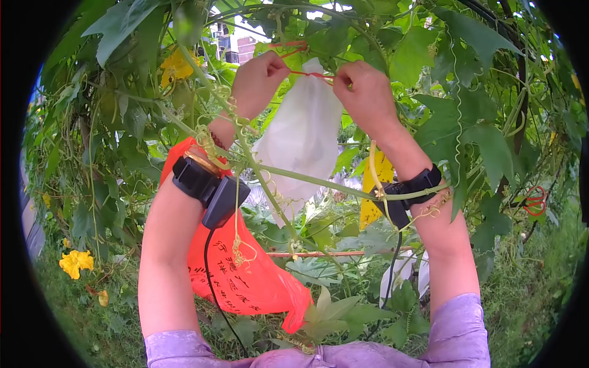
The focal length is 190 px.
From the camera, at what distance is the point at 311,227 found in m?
0.606

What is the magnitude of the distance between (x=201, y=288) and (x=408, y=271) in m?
0.646

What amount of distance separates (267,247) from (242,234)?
1.434 feet

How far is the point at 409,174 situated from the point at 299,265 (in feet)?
2.893

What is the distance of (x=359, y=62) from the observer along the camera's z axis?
0.207 meters

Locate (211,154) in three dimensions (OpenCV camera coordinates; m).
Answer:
(-0.083, -0.022, 0.146)

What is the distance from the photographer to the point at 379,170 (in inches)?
12.71

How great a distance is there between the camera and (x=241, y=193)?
7.97 inches

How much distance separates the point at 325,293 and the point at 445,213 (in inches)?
10.54

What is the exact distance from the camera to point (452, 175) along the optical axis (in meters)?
0.199

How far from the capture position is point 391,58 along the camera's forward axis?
28.0 cm

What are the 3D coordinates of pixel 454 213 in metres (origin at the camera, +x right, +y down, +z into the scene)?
(0.178, 0.041, 0.175)

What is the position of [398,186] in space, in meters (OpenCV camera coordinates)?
(0.120, 0.009, 0.230)

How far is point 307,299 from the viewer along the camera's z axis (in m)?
0.280

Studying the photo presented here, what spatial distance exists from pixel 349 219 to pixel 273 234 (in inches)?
14.48

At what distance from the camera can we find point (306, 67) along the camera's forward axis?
240 mm

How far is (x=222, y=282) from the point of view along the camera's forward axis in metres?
0.322
